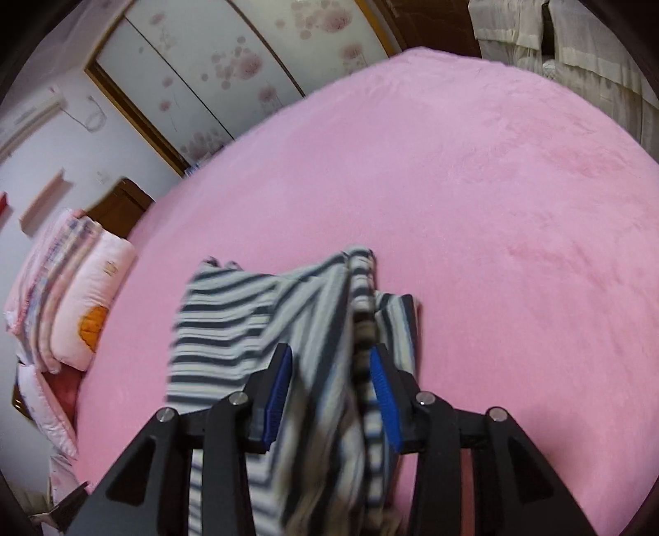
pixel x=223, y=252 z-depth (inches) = 15
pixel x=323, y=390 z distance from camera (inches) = 5
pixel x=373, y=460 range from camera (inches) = 4
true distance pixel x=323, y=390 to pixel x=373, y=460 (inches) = 2
